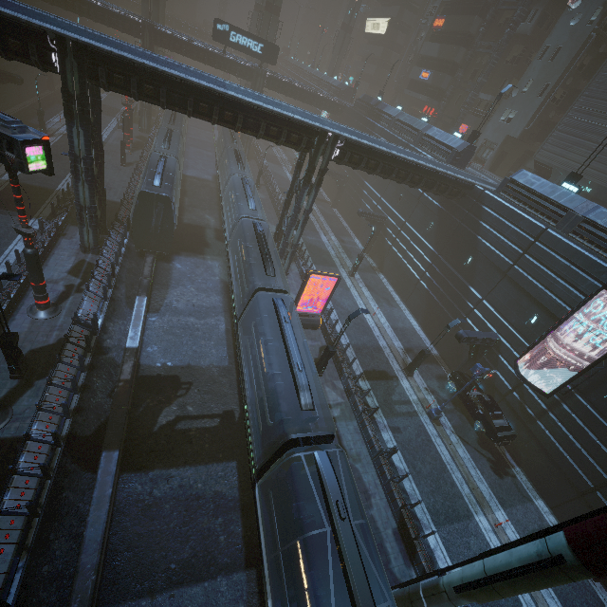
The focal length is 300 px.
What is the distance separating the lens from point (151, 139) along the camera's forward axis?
3900 centimetres

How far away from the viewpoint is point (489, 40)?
38.5 metres

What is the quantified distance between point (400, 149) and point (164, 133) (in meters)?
24.5

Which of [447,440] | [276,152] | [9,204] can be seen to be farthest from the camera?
[276,152]

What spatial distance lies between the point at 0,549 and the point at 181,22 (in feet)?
333

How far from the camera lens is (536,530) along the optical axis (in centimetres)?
1647

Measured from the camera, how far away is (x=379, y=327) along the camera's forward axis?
25.9m

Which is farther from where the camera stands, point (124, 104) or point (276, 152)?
point (276, 152)

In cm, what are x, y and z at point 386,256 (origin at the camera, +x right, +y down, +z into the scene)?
(925, -523, 3381)

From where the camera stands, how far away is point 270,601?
941 centimetres

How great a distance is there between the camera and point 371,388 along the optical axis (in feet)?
66.4

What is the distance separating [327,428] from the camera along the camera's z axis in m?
16.9

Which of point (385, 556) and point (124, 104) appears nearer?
point (385, 556)

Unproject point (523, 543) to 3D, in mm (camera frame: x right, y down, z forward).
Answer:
(5655, 6192, 7816)

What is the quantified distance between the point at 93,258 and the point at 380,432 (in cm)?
2180

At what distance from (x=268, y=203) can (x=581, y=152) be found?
31246 millimetres

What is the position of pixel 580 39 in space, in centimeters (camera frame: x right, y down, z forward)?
(2679, -2551, 2931)

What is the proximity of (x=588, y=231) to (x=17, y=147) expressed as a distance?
27.7 m

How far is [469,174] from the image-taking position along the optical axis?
2666 cm

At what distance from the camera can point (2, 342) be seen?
12078mm

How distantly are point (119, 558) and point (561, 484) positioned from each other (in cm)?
2248

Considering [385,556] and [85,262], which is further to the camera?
[85,262]

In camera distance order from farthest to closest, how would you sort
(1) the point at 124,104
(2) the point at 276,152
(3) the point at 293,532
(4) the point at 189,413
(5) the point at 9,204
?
(2) the point at 276,152 > (1) the point at 124,104 > (5) the point at 9,204 > (4) the point at 189,413 > (3) the point at 293,532
